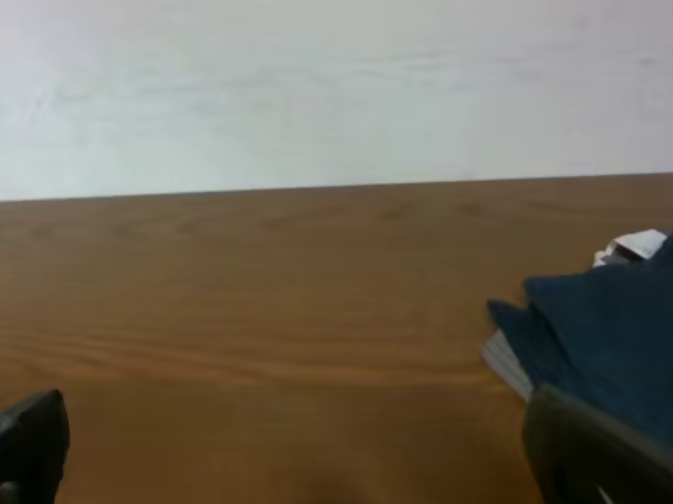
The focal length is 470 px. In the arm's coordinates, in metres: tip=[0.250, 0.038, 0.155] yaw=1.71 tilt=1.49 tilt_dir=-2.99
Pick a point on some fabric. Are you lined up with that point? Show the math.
Fabric: pixel (632, 334)
Spot straight below the gripper: below the picture
Gap right in the picture ~ 0.198 m
Gap up in the picture ~ 0.164 m
Picture right, in the arm's axes = (cos(yaw), sin(yaw)) = (cos(1.71), sin(1.71)) = (-0.139, 0.990)
Picture up, in the arm's axes = (-sin(yaw), cos(yaw)) = (-0.990, -0.139)
Move = gap right * picture right + gap up * picture up = 0.198 * (-0.139, 0.990) + 0.164 * (-0.990, -0.139) = (-0.190, 0.173) m
Goal = tip + move = (0.250, 0.038) + (-0.190, 0.173) = (0.060, 0.211) m
Distance to move = sqrt((-0.190)**2 + 0.173**2) = 0.257 m
Lined up (within 0.02 m)? 0.257 >= 0.02, so no
